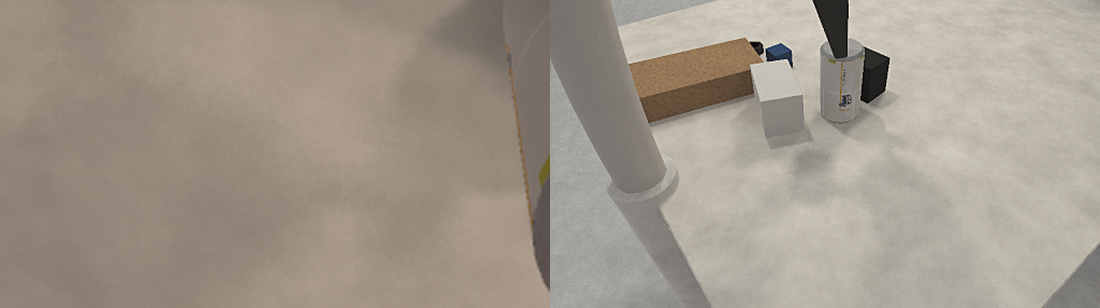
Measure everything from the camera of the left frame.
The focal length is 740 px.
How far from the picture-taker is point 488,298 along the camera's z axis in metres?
0.300

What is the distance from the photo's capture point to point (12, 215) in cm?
32.5

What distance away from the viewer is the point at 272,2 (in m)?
0.251

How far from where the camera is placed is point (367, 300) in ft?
1.029
